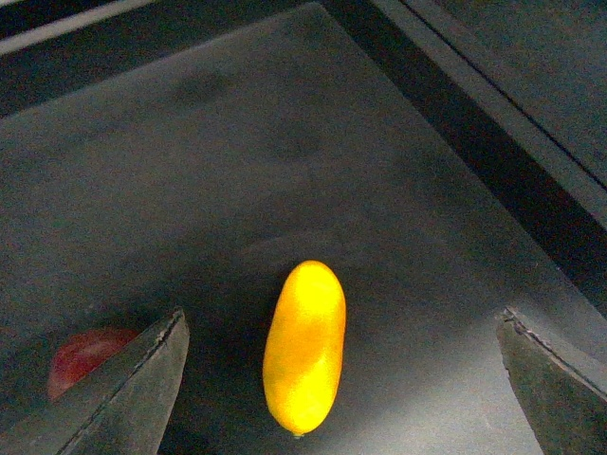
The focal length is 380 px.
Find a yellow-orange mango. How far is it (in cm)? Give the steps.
Location: (303, 346)
Edge pixels: (293, 434), (315, 261)
Size in the image = sqrt((315 - 293)**2 + (434 - 261)**2) = 174 px
Physical size ~ 12.3 cm
Distance = focal length * physical size / size in the image = 380 * 12.3 / 174 = 26.9 cm
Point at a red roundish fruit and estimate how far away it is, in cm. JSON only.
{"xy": [86, 355], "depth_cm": 26.1}
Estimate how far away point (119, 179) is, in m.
0.412
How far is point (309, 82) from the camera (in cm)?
45.5
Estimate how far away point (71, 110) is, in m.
0.467
